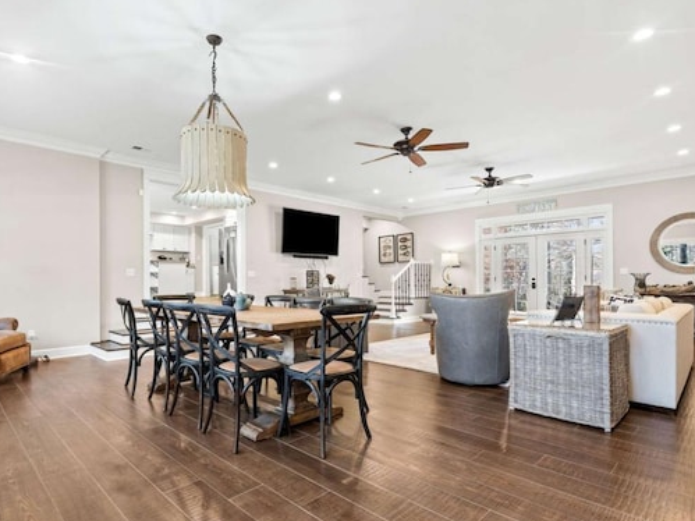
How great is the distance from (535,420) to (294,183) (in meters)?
5.99

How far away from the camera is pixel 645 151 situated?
6458 mm

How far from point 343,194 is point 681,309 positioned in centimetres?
622

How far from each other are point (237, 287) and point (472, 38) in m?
5.94

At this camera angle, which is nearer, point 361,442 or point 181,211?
point 361,442

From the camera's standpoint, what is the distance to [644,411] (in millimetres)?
3423

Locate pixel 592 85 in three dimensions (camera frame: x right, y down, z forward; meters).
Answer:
(2.35, -1.70, 4.17)

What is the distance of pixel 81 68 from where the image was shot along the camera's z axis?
3307mm

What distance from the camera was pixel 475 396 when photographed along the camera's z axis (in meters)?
3.75

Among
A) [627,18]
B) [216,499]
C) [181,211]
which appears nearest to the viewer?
[216,499]

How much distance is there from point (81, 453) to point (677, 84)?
590cm

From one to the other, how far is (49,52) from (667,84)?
5597 millimetres

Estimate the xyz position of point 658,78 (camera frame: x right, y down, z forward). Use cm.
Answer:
(287, -170, 408)

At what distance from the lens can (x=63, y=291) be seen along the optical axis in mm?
5098

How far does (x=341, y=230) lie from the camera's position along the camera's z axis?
9623mm

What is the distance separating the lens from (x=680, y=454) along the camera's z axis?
2.62 m

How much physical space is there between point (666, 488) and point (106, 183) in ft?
21.8

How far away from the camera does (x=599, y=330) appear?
305 cm

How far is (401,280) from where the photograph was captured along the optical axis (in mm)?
10739

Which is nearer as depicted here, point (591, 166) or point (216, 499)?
point (216, 499)

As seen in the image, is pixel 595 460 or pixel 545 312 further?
pixel 545 312

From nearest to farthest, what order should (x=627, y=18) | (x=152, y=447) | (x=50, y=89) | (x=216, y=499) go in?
(x=216, y=499) → (x=152, y=447) → (x=627, y=18) → (x=50, y=89)

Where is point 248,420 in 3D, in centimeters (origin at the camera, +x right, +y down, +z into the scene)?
(-74, 118, 293)
